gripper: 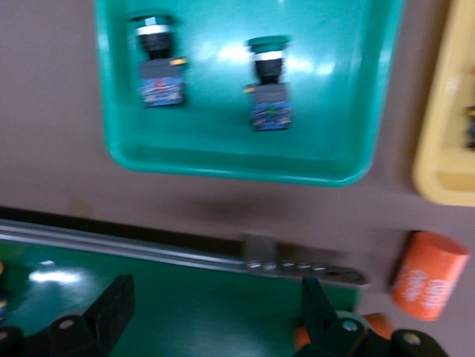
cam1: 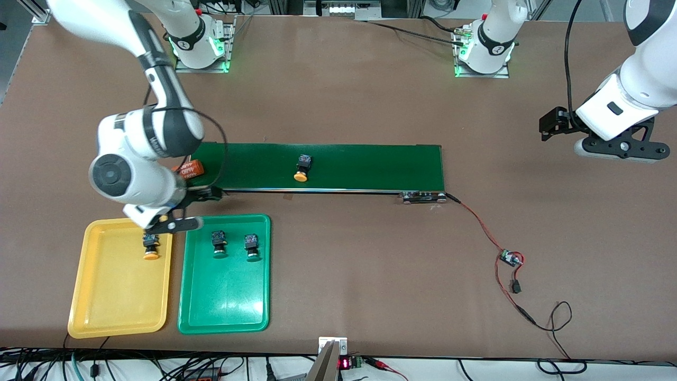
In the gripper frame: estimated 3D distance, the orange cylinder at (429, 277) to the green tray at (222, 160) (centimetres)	23.8
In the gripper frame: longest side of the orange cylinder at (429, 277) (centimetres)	9.1
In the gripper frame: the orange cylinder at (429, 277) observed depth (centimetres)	28.4
